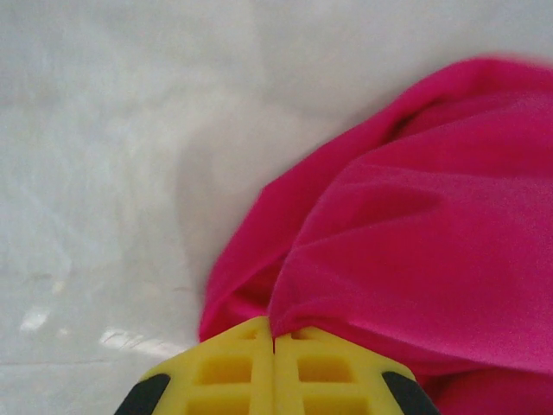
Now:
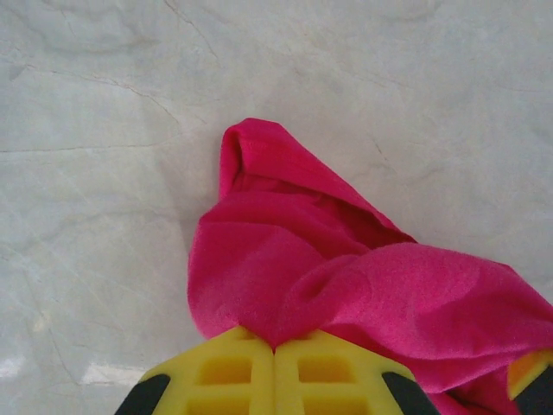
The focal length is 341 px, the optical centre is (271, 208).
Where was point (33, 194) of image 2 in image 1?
[144, 48]
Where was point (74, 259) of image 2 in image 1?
[179, 135]
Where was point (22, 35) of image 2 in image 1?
out of view
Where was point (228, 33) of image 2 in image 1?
out of view
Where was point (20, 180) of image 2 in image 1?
[133, 28]
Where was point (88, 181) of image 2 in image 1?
[207, 44]
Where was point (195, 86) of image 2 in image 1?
out of view
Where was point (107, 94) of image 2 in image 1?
out of view
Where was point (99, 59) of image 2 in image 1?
out of view
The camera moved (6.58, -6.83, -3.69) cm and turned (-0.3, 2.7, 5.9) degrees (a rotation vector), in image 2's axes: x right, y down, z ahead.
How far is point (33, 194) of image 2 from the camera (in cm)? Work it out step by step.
Match in image 1: (144, 48)
Lens distortion: small
With the camera's turn undone = (144, 48) rotated by (0.3, -2.7, -5.9) degrees = (109, 58)
Parallax in y = 58 - 194 = -136 px
Pixels from centre = 58 - 208 = -150 px
Depth = (focal length * move down - pixels from centre * move ahead) / parallax = (341 * (-6.83) - (-150) * (-3.69)) / (-136) = (-2329.03 - 553.5) / (-136) = -2882.53 / (-136) = 21.2 cm
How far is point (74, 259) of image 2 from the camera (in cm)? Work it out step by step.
Match in image 1: (179, 135)
Lens distortion: small
With the camera's turn undone = (179, 135) rotated by (0.3, -2.7, -5.9) degrees = (154, 143)
Parallax in y = 143 - 259 = -116 px
Pixels from centre = 143 - 208 = -65 px
Depth = (focal length * move down - pixels from centre * move ahead) / parallax = (341 * (-6.83) - (-65) * (-3.69)) / (-116) = (-2329.03 - 239.85) / (-116) = -2568.88 / (-116) = 22.1 cm
